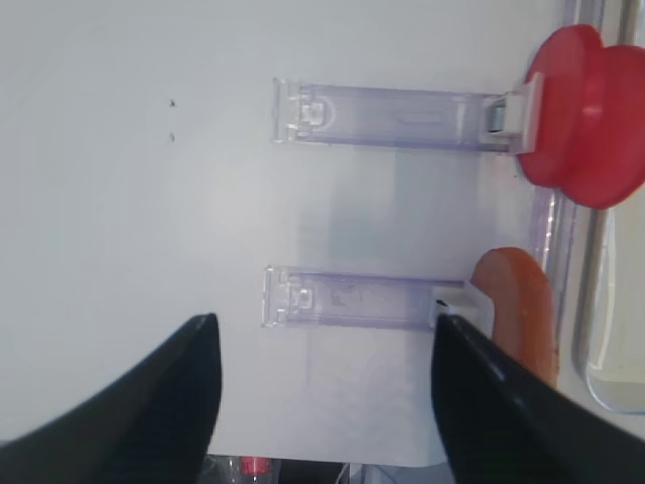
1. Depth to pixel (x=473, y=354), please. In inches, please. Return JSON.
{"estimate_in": 3.7}
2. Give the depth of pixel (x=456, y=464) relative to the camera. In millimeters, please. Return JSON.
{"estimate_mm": 103}
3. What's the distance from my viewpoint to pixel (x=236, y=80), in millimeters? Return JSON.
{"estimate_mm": 301}
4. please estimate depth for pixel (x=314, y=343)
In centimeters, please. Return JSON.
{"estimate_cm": 32.0}
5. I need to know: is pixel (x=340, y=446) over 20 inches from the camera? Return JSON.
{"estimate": false}
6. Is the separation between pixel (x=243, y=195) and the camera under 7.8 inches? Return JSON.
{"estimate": false}
